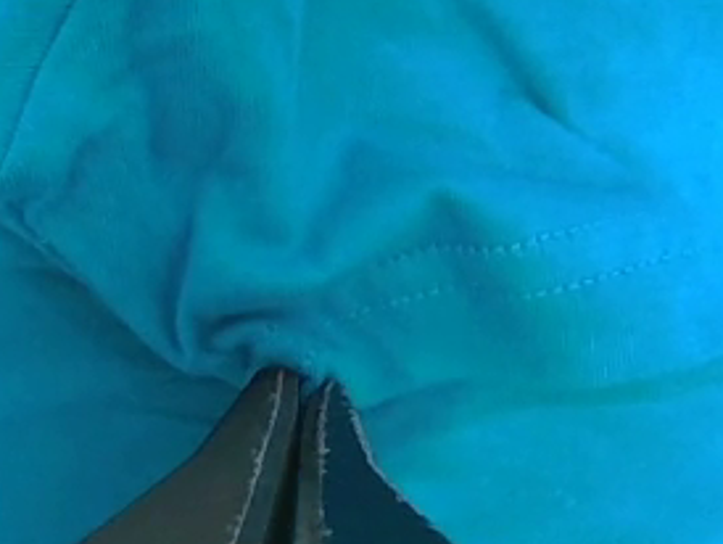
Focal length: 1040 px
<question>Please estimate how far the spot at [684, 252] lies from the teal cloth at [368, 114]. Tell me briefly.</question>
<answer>They're about 62 mm apart.</answer>
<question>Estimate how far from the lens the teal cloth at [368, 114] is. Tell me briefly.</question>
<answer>Roughly 145 mm from the viewpoint.</answer>
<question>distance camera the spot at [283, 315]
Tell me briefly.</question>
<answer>Its depth is about 143 mm.</answer>
